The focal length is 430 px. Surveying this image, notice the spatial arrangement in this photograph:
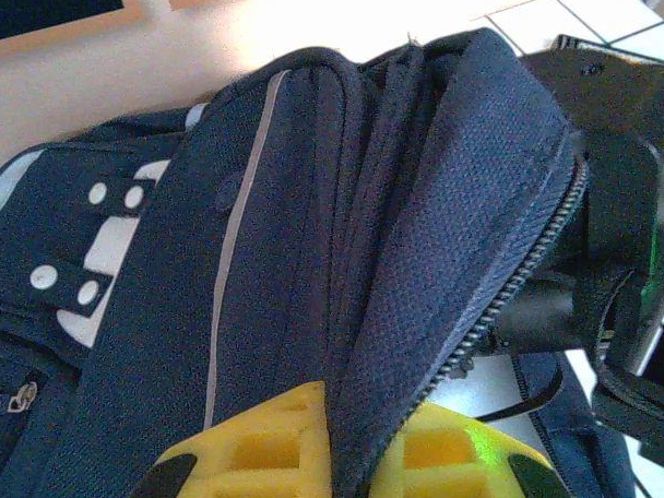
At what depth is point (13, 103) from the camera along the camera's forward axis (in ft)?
1.069

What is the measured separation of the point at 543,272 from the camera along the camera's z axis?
5.66 inches

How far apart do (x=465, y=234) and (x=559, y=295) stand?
110 millimetres

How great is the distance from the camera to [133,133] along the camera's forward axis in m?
0.335

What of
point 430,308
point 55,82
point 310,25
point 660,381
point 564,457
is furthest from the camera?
point 310,25

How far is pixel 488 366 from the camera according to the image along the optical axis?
11.72 inches

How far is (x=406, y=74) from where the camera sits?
0.109m

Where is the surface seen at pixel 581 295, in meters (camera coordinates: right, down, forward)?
(0.082, 0.015, 0.140)

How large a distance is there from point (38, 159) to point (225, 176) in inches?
7.18

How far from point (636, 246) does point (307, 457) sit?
11.3 cm

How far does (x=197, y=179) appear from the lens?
22.1 cm

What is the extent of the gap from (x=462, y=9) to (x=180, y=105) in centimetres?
31.6

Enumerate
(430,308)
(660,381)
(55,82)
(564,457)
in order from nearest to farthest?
(430,308) → (660,381) → (564,457) → (55,82)

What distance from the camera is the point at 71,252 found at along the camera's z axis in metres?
0.284

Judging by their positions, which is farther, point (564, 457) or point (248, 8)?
point (248, 8)

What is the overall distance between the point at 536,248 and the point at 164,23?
1.164 feet

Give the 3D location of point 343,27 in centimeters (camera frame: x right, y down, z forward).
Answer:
(1.1, -21.2, 41.2)

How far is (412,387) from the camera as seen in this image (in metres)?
0.060

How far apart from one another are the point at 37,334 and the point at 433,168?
0.895ft

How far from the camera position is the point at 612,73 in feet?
0.410

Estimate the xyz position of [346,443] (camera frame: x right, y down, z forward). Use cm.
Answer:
(0.2, 2.8, 6.2)

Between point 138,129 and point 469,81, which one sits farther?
point 138,129

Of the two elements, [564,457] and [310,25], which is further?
[310,25]
